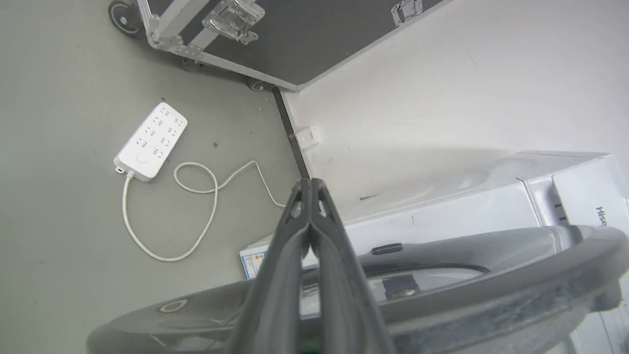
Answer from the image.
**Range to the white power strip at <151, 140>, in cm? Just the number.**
64.7

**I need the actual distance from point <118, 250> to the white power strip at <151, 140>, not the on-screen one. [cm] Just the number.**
29.1

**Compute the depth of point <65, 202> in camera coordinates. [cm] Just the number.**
47.1

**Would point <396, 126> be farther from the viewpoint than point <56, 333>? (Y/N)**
Y

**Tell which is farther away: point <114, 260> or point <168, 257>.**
point <168, 257>

